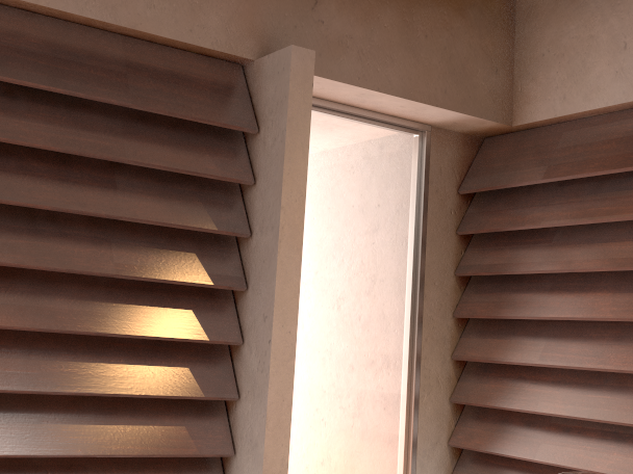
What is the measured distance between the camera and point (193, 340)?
311 cm

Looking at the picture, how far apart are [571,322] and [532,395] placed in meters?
0.34

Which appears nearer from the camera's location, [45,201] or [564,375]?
[45,201]

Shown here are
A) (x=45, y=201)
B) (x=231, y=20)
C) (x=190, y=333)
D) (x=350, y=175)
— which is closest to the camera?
(x=45, y=201)

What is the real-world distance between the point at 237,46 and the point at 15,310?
1266 millimetres

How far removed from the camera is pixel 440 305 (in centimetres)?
421

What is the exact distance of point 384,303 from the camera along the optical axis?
160 inches

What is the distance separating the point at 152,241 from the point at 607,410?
71.2 inches

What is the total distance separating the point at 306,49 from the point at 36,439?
5.19 feet

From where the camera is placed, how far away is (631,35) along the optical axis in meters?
3.71

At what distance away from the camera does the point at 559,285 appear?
3.86m

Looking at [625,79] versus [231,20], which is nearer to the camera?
[231,20]

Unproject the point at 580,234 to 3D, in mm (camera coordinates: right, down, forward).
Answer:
(1067, -12, 3817)

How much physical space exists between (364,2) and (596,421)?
73.2 inches

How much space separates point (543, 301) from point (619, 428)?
578 millimetres

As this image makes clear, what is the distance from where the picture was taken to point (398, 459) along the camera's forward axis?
4.05 meters

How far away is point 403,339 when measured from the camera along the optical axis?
13.5 feet

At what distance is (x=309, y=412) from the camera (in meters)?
3.80

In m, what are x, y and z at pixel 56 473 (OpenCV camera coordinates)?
(-0.81, 0.74, 2.88)

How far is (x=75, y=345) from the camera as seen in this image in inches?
116

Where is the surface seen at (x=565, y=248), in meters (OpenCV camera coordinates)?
(1.01, 0.05, 3.82)

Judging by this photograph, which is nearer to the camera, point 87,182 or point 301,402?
point 87,182

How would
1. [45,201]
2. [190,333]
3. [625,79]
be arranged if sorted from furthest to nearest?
[625,79] → [190,333] → [45,201]
